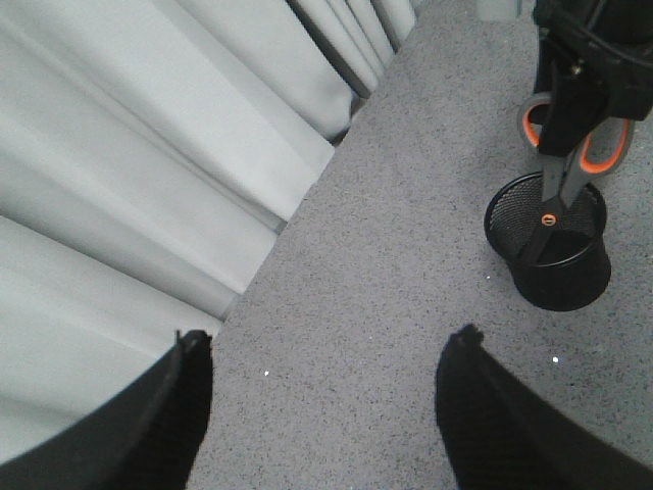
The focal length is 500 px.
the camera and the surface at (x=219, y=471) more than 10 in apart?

Yes

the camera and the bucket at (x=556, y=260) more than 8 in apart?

Yes

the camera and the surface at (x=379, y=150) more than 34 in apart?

No

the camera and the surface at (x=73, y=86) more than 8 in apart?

Yes

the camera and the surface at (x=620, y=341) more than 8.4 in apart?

Yes

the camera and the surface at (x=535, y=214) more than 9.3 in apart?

Yes

